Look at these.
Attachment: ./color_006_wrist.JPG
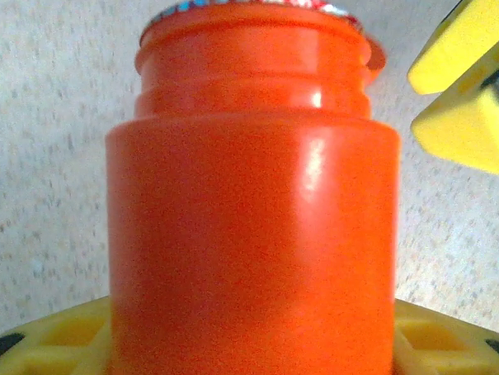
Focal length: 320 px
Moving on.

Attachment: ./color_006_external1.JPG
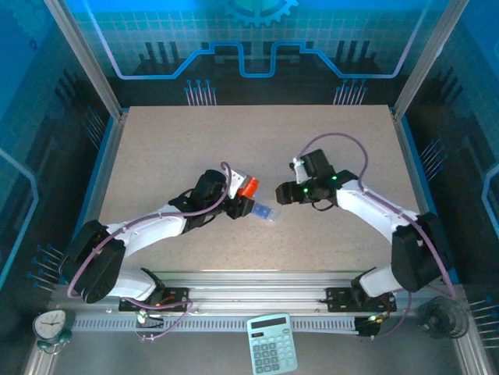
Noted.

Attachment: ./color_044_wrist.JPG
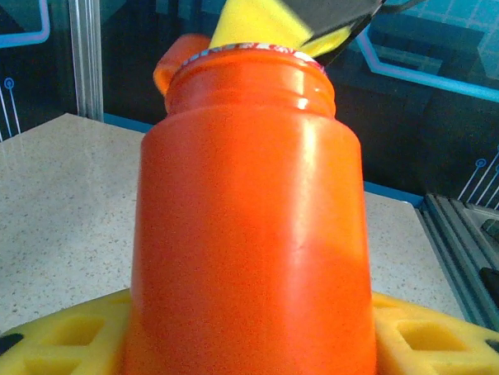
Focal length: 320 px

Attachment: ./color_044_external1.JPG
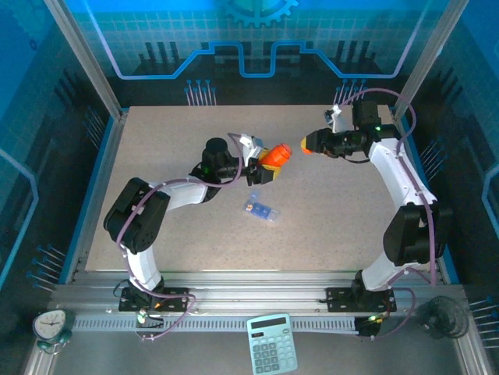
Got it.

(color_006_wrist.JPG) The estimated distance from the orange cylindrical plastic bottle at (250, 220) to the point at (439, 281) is 23.6 cm.
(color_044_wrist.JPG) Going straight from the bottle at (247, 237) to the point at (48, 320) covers 4.9 cm.
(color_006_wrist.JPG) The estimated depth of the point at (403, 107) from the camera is 29.7 cm.
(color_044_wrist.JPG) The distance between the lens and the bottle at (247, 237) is 5.0 cm.
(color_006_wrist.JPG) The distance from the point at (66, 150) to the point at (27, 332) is 17.6 cm.
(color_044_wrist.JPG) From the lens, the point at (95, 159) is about 51.9 cm away.
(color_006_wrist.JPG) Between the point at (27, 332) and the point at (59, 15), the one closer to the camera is the point at (27, 332).
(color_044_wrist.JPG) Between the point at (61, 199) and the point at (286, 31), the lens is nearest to the point at (286, 31).
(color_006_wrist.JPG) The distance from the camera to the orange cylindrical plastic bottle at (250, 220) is 4.8 cm.
